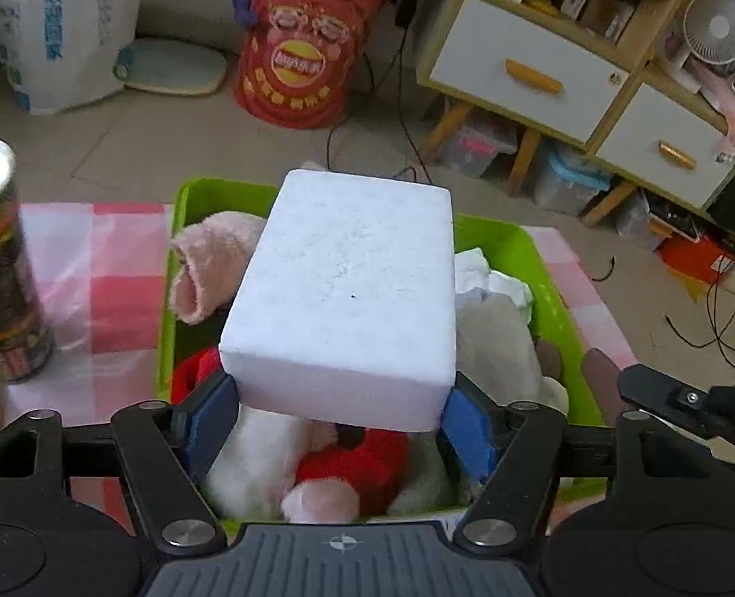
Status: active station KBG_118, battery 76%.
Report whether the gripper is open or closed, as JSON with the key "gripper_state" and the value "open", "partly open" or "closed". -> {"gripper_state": "partly open"}
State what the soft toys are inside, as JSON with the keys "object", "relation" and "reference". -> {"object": "soft toys", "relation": "in", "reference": "green bin"}
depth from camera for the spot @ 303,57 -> 85.9 cm
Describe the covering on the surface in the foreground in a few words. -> pink and white checkered cloth
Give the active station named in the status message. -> KBG_118
